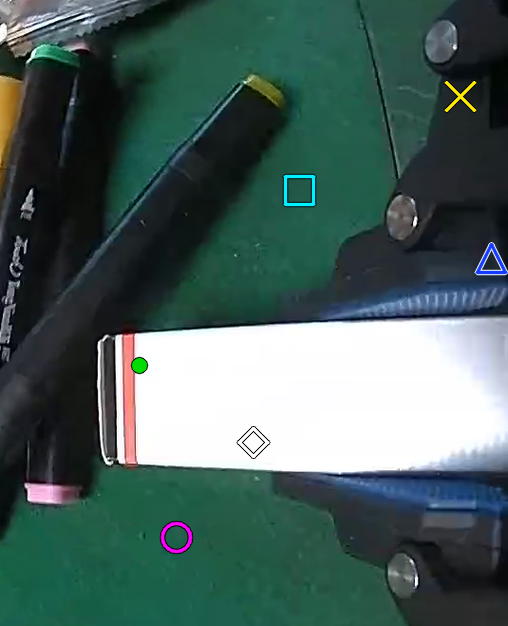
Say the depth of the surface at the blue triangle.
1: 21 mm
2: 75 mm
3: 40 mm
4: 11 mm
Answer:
2
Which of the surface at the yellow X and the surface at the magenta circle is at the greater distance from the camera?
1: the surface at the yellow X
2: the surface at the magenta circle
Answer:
2
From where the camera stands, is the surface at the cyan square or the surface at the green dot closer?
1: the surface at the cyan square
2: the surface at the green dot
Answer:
2
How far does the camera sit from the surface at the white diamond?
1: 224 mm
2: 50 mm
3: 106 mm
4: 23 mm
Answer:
3
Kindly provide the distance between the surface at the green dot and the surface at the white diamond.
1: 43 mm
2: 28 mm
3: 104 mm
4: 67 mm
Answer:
2
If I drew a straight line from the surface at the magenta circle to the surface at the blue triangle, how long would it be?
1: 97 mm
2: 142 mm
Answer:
1
